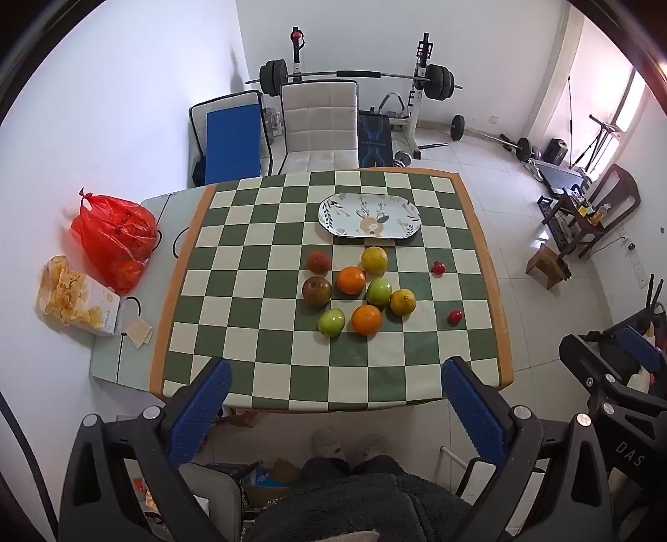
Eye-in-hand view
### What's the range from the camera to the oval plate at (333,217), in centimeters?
67.2 centimeters

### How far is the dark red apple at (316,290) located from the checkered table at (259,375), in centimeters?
21.9 centimeters

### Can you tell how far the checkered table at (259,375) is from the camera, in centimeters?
49.8 centimeters

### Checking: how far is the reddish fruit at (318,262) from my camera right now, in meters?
0.566 meters

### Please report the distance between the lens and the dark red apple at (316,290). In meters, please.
0.532 meters

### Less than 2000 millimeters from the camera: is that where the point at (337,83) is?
Yep

